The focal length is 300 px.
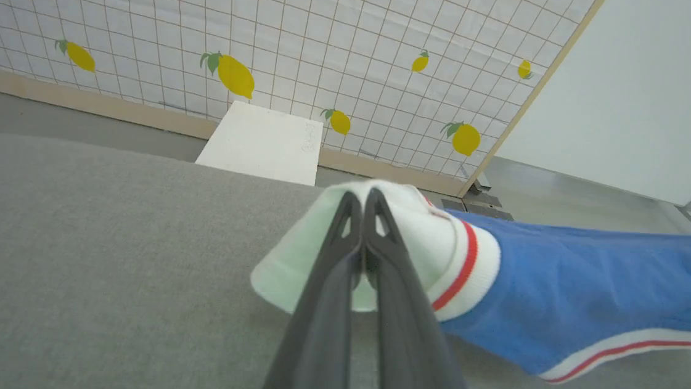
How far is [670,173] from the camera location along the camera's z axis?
1.117 m

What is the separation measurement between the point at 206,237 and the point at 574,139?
1223 millimetres

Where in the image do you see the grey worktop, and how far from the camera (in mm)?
(82, 275), 170 mm

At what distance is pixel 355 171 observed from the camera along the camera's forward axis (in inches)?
34.33

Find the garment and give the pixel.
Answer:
(575, 281)

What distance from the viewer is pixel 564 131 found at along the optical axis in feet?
3.239

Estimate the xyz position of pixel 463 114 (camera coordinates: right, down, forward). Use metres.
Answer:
(0.299, -0.202, 0.741)

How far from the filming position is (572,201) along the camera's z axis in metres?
1.105

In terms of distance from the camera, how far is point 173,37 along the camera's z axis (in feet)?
2.022

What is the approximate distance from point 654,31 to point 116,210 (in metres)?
1.247

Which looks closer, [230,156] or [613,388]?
[613,388]

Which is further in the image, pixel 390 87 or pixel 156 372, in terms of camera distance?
pixel 390 87

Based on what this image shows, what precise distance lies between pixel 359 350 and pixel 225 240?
0.114 meters

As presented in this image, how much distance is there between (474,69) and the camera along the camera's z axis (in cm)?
66.0

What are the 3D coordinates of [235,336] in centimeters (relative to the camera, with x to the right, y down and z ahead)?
(-6.0, 7.7, 16.7)

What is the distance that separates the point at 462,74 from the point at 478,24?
0.106 metres

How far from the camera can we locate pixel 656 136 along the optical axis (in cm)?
99.6

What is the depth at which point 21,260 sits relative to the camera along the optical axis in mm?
166

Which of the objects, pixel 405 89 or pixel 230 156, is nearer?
pixel 230 156
